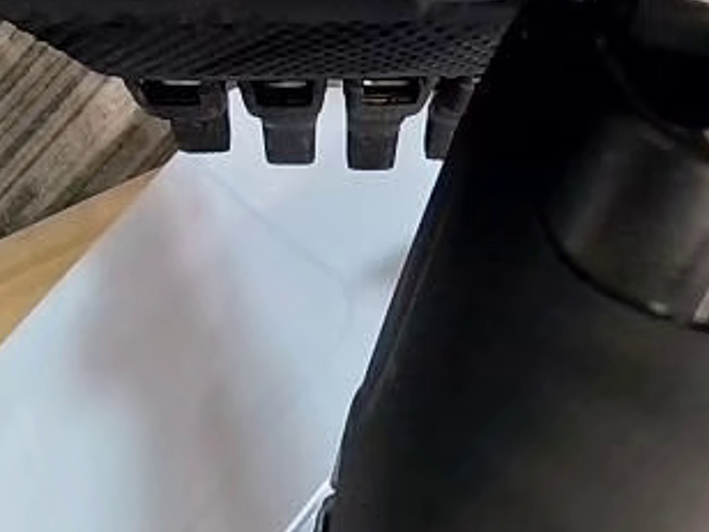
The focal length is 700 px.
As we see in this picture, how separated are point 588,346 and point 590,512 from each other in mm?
18

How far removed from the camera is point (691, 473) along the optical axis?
6.4 centimetres

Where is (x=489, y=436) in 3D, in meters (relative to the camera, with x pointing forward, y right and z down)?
(0.067, 0.012, 0.016)

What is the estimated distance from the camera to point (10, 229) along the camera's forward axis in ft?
1.843

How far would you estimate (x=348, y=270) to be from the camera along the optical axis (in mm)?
263

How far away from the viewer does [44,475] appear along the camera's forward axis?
30.2cm

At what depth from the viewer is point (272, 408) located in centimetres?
24.0

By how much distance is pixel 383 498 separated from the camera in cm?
7.7

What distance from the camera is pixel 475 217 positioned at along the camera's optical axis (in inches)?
2.46

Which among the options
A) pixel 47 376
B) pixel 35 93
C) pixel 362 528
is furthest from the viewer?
pixel 35 93

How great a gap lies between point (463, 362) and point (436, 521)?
19 millimetres

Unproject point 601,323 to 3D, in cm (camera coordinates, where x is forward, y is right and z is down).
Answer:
(5.9, 2.0, 0.5)

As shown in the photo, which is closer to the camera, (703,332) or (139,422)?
(703,332)

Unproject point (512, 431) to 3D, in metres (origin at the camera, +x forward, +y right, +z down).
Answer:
(0.066, 0.014, 0.015)

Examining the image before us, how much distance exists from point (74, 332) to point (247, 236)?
0.378 ft

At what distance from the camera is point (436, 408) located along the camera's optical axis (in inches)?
2.72

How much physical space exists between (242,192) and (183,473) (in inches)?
5.43

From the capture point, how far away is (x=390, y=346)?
0.246ft

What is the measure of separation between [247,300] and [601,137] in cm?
24.1

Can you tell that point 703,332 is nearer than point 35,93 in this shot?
Yes

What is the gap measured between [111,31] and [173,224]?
0.949 feet

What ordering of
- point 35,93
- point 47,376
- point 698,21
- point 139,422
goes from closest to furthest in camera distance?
point 698,21
point 139,422
point 47,376
point 35,93

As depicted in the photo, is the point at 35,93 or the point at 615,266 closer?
the point at 615,266
